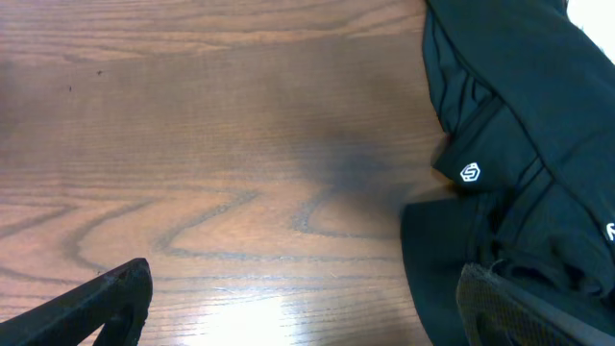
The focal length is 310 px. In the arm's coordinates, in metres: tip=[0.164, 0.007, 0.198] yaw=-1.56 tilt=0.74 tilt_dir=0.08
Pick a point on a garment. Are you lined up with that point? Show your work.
Garment: at (522, 73)
Going straight down, the gripper lands at: (318, 275)
Gap right in the image: about 0.186 m
Gap up in the image: about 0.176 m
Image right, in the arm's axes = (cos(yaw), sin(yaw)) = (cos(-1.56), sin(-1.56)) = (0.011, -1.000)
Image up, in the arm's axes = (-sin(yaw), cos(yaw)) = (1.000, 0.011)
Move = gap right * image right + gap up * image up = 0.186 * (0.011, -1.000) + 0.176 * (1.000, 0.011) = (0.178, -0.184) m
Goal = tip + move = (0.164, 0.007) + (0.178, -0.184) = (0.342, -0.177) m
Distance to move = sqrt(0.178^2 + (-0.184)^2) = 0.256 m
Lined up (within 0.02 m)? 0.256 >= 0.02, so no
